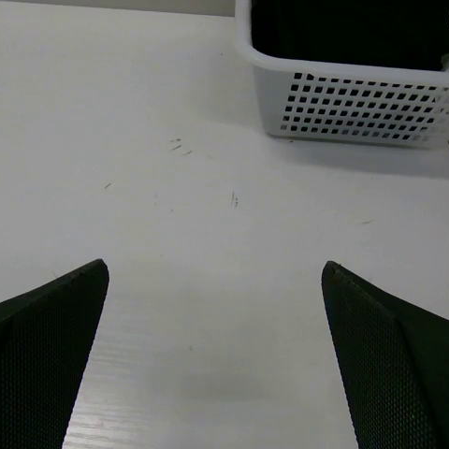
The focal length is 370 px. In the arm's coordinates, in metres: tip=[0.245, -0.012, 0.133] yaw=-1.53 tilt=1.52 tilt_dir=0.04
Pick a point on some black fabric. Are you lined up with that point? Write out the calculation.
Black fabric: pixel (384, 33)
Going straight down, the gripper lands at: (214, 361)
Error right in the image ~ 0.171 m
Error up in the image ~ 0.315 m
Image right, in the arm's axes = (cos(yaw), sin(yaw)) = (cos(-1.53), sin(-1.53)) = (0.041, -0.999)
Image up, in the arm's axes = (-sin(yaw), cos(yaw)) = (0.999, 0.041)
Move = error right * image right + error up * image up = 0.171 * (0.041, -0.999) + 0.315 * (0.999, 0.041) = (0.322, -0.158) m
New position = tip + move = (0.245, -0.012) + (0.322, -0.158) = (0.567, -0.170) m
Length of the move = sqrt(0.322**2 + (-0.158)**2) = 0.359 m
Lined up (within 0.02 m)? 0.359 >= 0.02, so no
